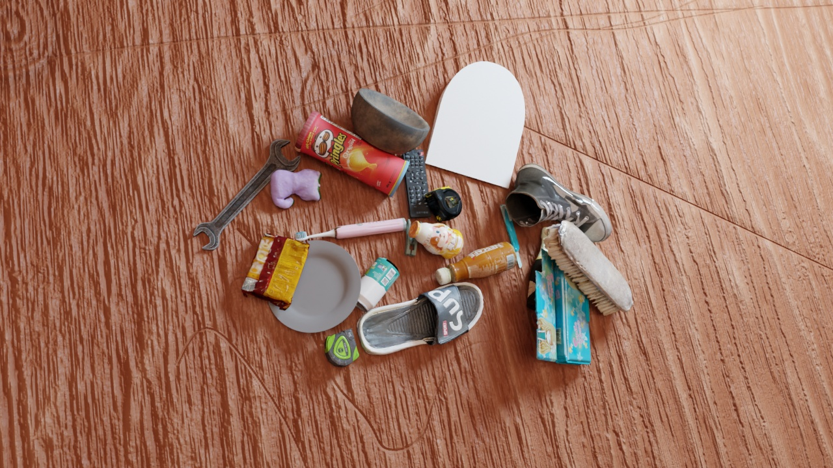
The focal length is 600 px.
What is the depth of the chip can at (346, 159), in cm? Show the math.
Edges: (301, 128), (401, 181)
Actual span parallel to the image plane ≈ 22.3 cm
Span in the image = √((401 − 301)² + (181 − 128)²) = 113 px
Depth = focal length × actual span ÷ span in the image = 600 × 22.3 ÷ 113 = 118.4 cm
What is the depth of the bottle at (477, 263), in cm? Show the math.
Edges: (435, 278), (518, 253)
Actual span parallel to the image plane ≈ 17.5 cm
Span in the image = √((518 − 435)² + (278 − 253)²) = 87 px
Depth = focal length × actual span ÷ span in the image = 600 × 17.5 ÷ 87 = 120.7 cm
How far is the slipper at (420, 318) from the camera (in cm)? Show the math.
Edges: (359, 340), (483, 301)
Actual span parallel to the image plane ≈ 25.2 cm
Span in the image = √((483 − 359)² + (340 − 301)²) = 130 px
Depth = focal length × actual span ÷ span in the image = 600 × 25.2 ÷ 130 = 116.3 cm
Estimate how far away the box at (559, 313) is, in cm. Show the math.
Edges: (543, 248), (546, 361)
Actual span parallel to the image plane ≈ 22.9 cm
Span in the image = √((546 − 543)² + (361 − 248)²) = 113 px
Depth = focal length × actual span ÷ span in the image = 600 × 22.9 ÷ 113 = 121.6 cm
